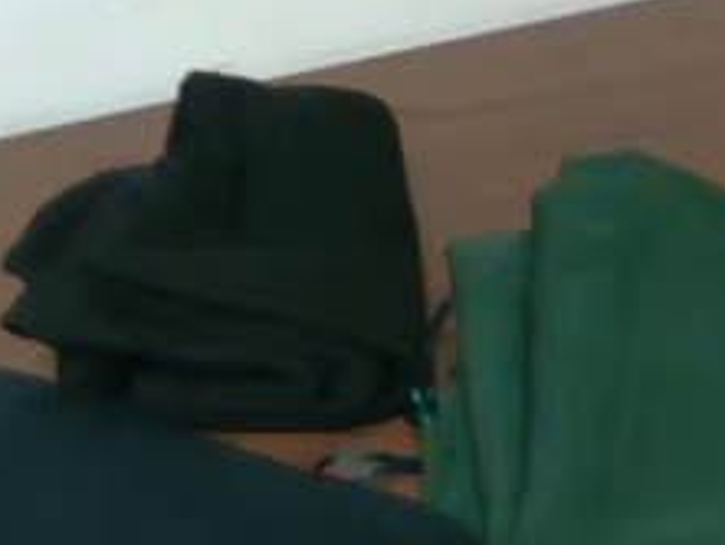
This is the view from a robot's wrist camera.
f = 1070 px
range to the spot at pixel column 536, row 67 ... 23 inches
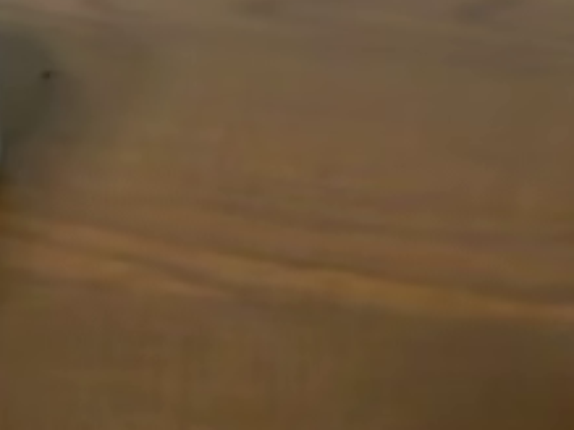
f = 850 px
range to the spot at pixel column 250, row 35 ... 20 inches
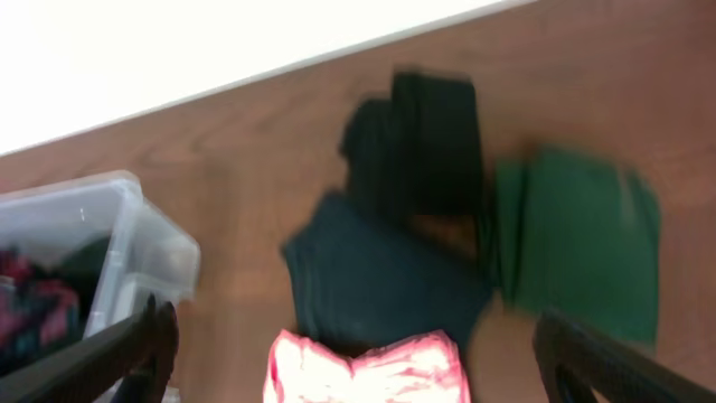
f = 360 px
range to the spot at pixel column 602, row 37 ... 18 inches
